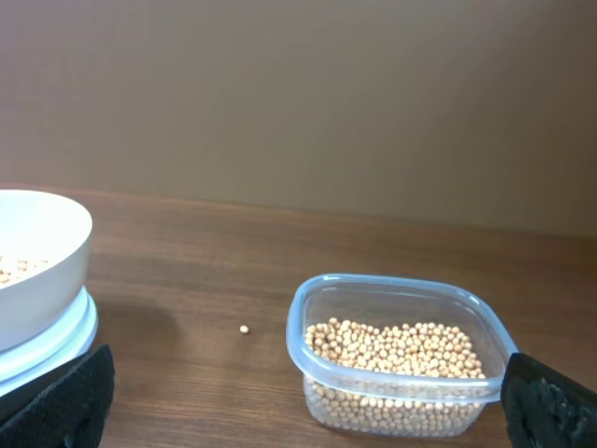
The z-distance from the camera to the point at (346, 423) is 0.279 m.
In camera coordinates, the point at (118, 309) has a depth of 0.388 m.
The range offset of the point at (495, 220) beyond the point at (239, 357) is 0.291 m.
The camera is separated from the point at (14, 100) by 0.575 m.
